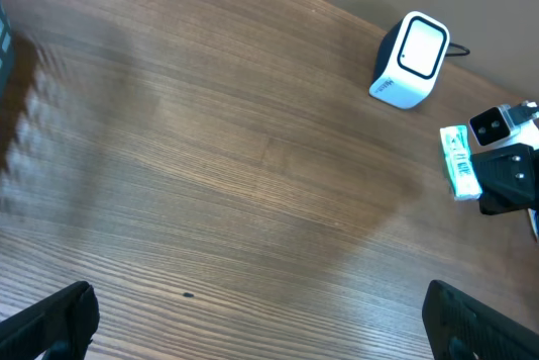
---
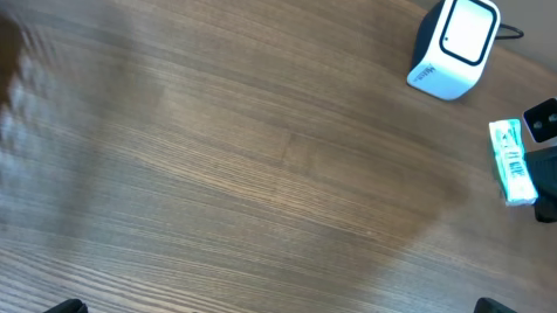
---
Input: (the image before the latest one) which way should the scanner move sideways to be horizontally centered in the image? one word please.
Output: Left.
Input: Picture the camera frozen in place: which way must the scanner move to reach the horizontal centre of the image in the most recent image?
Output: Left.
